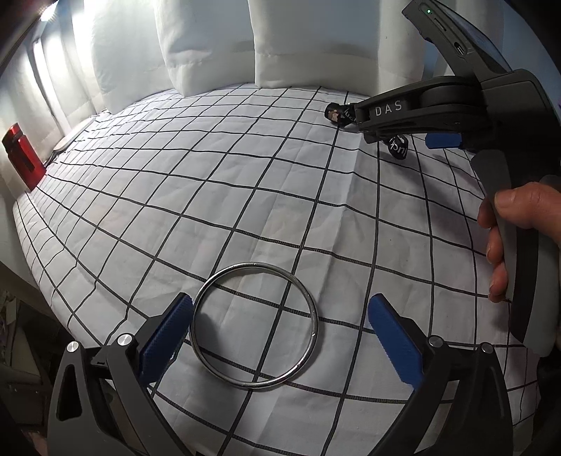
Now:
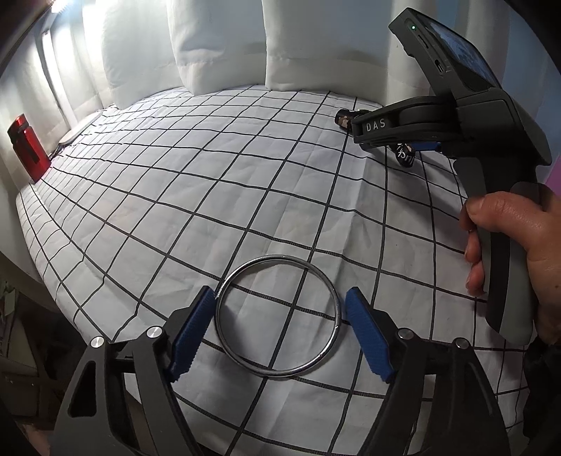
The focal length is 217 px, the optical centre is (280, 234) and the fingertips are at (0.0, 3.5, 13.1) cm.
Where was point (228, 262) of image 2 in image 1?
[214, 263]
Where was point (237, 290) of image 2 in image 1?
[223, 292]
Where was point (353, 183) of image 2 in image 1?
[344, 177]
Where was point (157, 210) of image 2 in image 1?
[146, 213]
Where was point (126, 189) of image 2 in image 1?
[117, 194]
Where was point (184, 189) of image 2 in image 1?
[173, 191]
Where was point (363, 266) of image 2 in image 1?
[355, 262]
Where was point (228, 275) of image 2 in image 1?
[208, 280]
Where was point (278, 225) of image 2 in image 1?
[265, 224]
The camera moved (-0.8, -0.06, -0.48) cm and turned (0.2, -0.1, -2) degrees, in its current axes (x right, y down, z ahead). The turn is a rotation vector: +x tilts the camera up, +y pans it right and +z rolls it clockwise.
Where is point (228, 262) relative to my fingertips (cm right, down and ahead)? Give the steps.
In image 1: (214, 263)
Lens distortion: small
Without the rotation = (214, 263) rotated by (-0.2, 0.1, 2) degrees = (213, 261)
Parallax in x = 213 - 228 = -15 px
Pixels from centre = 213 - 280 = -67 px
Depth = (focal length * move right - pixels from centre * move ahead) / parallax = (217 * (-0.8) - (-67) * (-0.48)) / (-15) = (-173.6 - 32.16) / (-15) = -205.76 / (-15) = 13.7 cm
Right of the camera = (x - centre x) * depth / focal length = (228 - 280) * 13.7 / 217 = -3.3 cm
Down from the camera = (y - centre y) * depth / focal length = (262 - 234) * 13.7 / 217 = 1.8 cm
From the fingertips = (right, down, depth) - fingertips = (-3.3, 1.8, 13.7) - (0.0, 3.5, 13.1) = (-3.3, -1.7, 0.6) cm
Would closing now pinch that exact spot? maybe
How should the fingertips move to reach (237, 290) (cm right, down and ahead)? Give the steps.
In image 1: (223, 292)
Lens distortion: too large to triangulate
Depth by eye: about 12.4 cm
Right of the camera: about -2.6 cm
Down from the camera: about 3.3 cm
From the fingertips = (right, down, depth) - fingertips = (-2.6, 3.3, 12.4) - (0.0, 3.5, 13.1) = (-2.6, -0.2, -0.7) cm
Would closing now pinch that exact spot? maybe
